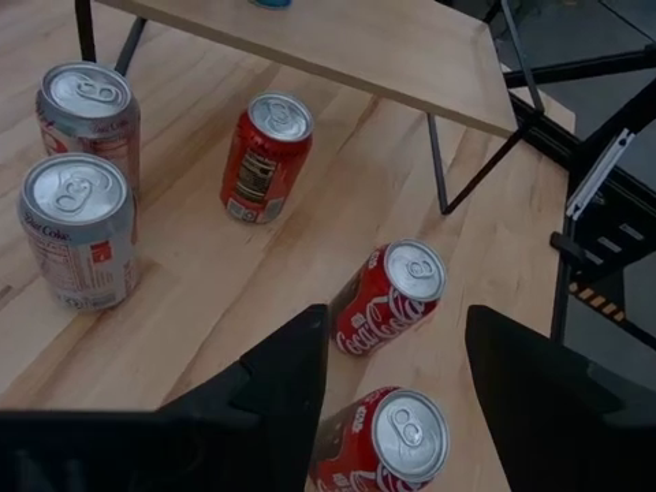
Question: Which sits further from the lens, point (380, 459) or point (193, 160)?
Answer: Point (193, 160).

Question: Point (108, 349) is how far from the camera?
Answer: Roughly 353 mm.

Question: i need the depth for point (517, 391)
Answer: Roughly 77 mm.

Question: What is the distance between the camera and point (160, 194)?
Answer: Roughly 437 mm.

